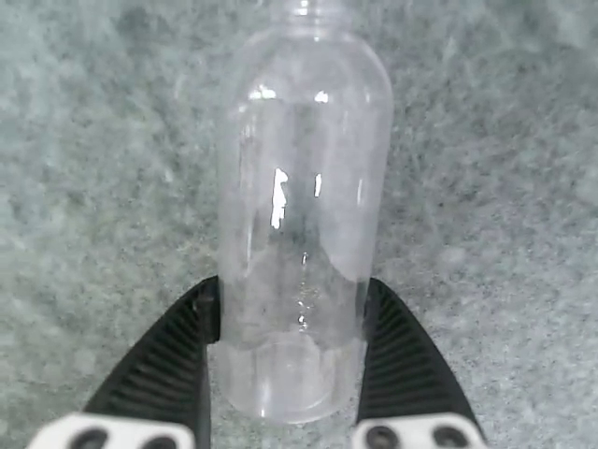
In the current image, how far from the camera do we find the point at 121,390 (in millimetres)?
83

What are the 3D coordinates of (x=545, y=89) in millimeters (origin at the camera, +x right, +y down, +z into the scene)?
(70, -40, 125)

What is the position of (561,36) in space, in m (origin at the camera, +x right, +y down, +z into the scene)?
(0.072, -0.054, 0.120)

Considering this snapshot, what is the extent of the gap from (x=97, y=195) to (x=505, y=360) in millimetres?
151

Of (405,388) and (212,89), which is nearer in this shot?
(405,388)

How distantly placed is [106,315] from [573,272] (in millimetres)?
158

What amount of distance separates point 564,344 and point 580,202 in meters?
0.054

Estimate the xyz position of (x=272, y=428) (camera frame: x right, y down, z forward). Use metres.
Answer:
(-0.013, 0.076, 0.159)

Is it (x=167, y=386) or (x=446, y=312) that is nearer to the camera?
(x=167, y=386)

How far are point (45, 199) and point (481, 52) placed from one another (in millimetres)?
134

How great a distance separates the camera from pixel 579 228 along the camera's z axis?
0.140 m

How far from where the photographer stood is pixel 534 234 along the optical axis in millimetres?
140

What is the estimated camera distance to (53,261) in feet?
0.434

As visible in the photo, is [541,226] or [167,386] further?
[541,226]

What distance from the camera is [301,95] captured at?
0.363ft

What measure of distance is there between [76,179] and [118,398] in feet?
0.237

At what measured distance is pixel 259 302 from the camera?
4.79 inches

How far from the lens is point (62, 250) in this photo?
0.131 m

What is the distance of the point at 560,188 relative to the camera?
0.443ft

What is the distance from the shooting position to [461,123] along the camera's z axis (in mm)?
126
